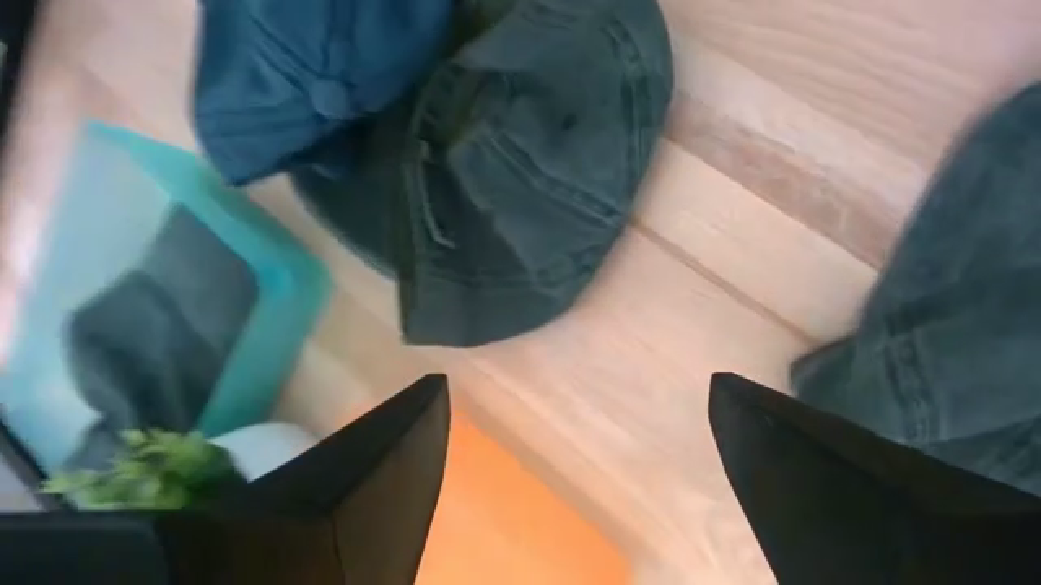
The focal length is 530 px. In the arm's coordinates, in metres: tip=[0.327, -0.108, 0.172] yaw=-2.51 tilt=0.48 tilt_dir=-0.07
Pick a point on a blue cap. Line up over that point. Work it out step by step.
Blue cap: at (309, 65)
Going straight down, the gripper lands at: (672, 320)
Offset right in the image ≈ -0.146 m
Offset up in the image ≈ 0.118 m
Image right, in the arm's axes = (cos(yaw), sin(yaw)) = (cos(-2.51), sin(-2.51)) = (-0.807, -0.590)
Image up, in the arm's axes = (-sin(yaw), cos(yaw)) = (0.590, -0.807)
Move = offset right × image right + offset up × image up = -0.146 × (-0.807, -0.590) + 0.118 × (0.590, -0.807) = (0.187, -0.009) m
Target = tip + move = (0.327, -0.108) + (0.187, -0.009) = (0.514, -0.117) m
Length of the move = √(0.187² + (-0.009)²) = 0.187 m
Lined up before the move (within 0.02 m)? 0.187 ≥ 0.02, so no
